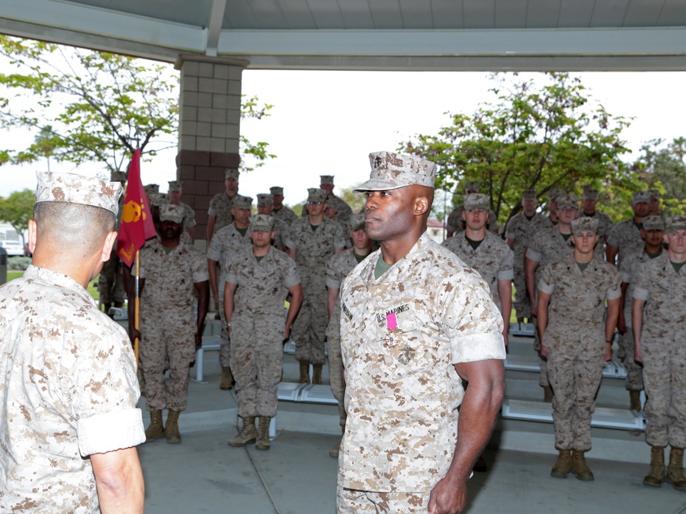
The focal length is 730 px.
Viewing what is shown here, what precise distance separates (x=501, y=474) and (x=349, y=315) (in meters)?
3.94

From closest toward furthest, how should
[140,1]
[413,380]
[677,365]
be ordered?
[413,380], [677,365], [140,1]

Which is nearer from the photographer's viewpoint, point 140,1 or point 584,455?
point 584,455

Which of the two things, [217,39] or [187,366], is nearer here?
[187,366]

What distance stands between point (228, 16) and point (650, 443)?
24.8 ft

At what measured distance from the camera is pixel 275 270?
676 centimetres

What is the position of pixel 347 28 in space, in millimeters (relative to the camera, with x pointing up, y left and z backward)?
(3083, -62, -9884)

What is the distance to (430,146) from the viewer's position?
15.0m

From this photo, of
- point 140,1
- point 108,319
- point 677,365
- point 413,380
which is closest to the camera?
point 108,319

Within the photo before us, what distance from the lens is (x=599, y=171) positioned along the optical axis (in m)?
13.7

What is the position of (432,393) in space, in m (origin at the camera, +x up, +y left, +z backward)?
(-0.50, -0.32, -2.67)

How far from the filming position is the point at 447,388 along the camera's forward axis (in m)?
2.68

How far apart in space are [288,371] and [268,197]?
2106mm

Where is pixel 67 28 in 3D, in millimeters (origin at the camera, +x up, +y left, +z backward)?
(2876, 3468, -9212)

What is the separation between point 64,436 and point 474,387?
4.39 ft

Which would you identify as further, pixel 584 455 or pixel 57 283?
pixel 584 455

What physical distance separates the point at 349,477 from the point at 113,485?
1.15 m

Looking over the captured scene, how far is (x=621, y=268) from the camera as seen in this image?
8309 mm

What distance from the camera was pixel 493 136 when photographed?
14753 mm

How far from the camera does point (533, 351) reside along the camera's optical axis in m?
9.01

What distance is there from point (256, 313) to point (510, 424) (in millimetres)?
2652

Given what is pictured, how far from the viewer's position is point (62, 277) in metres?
1.95

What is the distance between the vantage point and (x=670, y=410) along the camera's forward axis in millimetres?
6101
